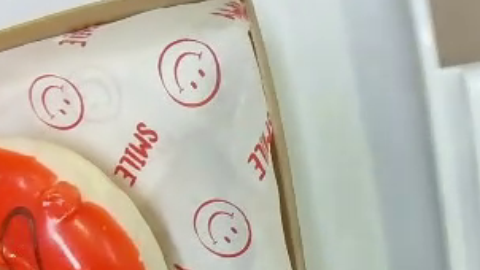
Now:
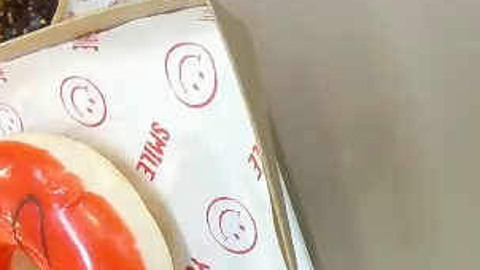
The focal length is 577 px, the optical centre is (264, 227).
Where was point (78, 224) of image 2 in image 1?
moved
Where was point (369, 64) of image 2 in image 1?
out of view
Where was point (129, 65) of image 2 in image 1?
moved
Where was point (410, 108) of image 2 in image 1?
out of view
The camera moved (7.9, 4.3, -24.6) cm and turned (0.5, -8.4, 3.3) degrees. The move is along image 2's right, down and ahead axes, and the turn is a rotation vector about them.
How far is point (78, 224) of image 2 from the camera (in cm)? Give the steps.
Same point in image 1: it moved, so can't triangulate
Depth by eye: about 15.4 cm
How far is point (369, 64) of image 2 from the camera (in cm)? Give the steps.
Same point in image 1: out of view, so can't triangulate
Depth by eye: about 35.7 cm
